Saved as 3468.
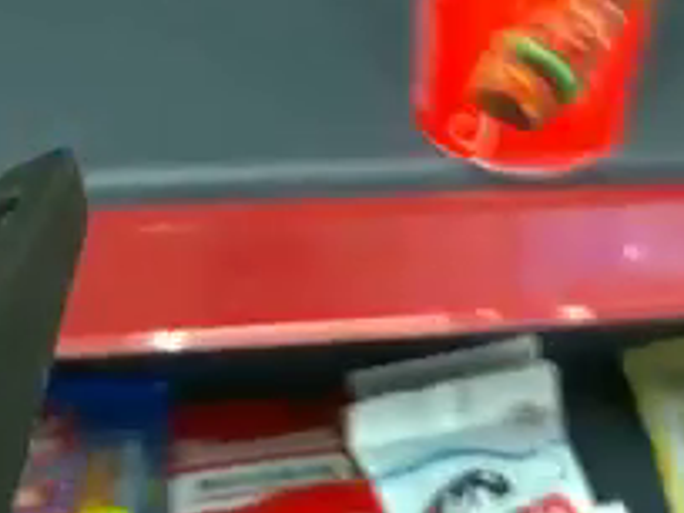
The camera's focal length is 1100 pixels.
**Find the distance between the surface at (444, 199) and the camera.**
Around 30.2 cm

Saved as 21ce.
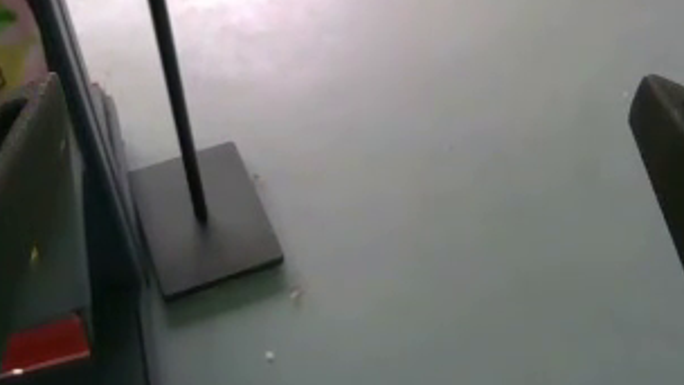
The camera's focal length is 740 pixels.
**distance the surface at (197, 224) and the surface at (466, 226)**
Around 51.1 cm

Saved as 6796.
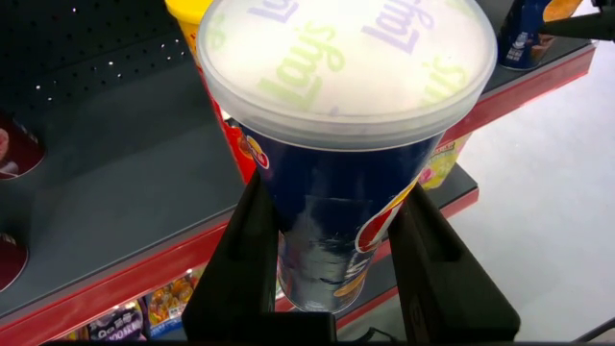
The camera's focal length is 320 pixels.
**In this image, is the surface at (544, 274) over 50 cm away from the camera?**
Yep

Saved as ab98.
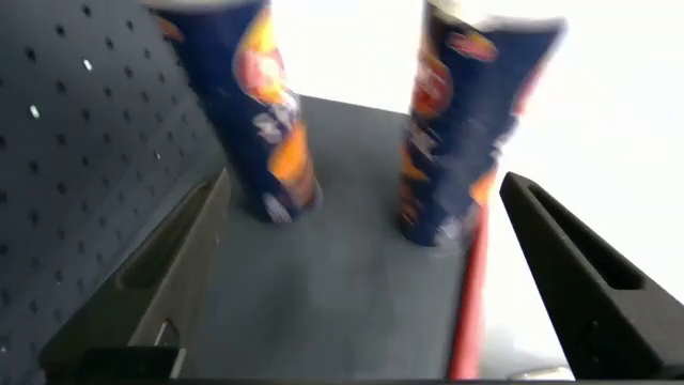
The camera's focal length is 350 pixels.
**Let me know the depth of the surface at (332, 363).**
Around 25.7 cm

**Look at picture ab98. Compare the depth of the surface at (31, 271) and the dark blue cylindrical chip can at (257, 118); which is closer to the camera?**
The dark blue cylindrical chip can at (257, 118)

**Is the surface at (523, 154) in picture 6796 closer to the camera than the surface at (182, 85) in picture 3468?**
Nope

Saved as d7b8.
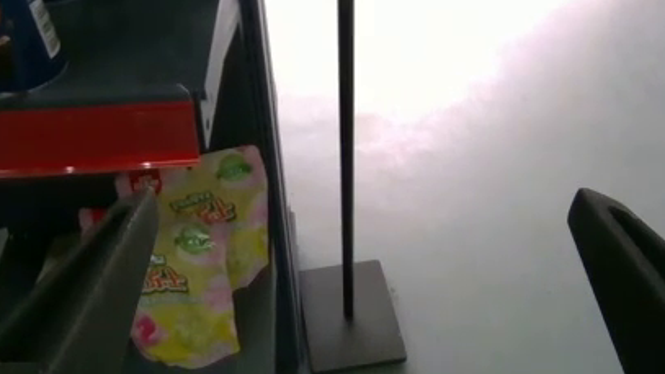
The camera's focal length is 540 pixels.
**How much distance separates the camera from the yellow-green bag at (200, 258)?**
Around 55.5 cm

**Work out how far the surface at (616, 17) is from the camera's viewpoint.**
Around 241.9 cm

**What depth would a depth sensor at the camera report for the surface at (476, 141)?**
Around 183.1 cm

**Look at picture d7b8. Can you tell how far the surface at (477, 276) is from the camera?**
Around 143.6 cm

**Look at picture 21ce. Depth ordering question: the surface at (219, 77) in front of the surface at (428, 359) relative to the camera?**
Nope

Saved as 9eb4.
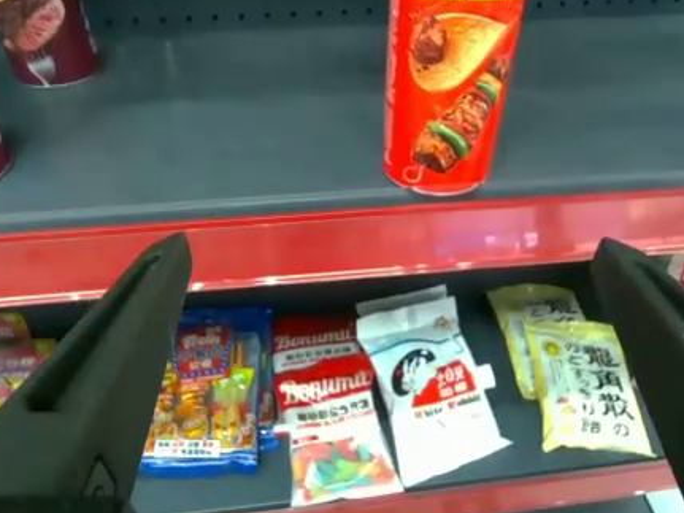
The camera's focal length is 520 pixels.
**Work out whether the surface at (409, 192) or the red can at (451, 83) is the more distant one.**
The surface at (409, 192)

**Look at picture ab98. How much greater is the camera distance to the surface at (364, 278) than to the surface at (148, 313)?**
Around 21.9 cm

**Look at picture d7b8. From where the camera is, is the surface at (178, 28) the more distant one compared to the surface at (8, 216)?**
Nope

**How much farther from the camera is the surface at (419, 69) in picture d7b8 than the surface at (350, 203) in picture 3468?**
181.8 cm

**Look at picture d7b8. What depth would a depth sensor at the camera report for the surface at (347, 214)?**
Around 105.8 cm

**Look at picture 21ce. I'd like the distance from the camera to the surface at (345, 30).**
Around 175.3 cm

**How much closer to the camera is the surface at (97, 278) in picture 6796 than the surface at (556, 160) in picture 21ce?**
124.5 cm

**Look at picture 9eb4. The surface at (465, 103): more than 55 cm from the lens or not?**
Nope

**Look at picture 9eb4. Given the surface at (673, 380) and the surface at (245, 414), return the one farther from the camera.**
The surface at (245, 414)

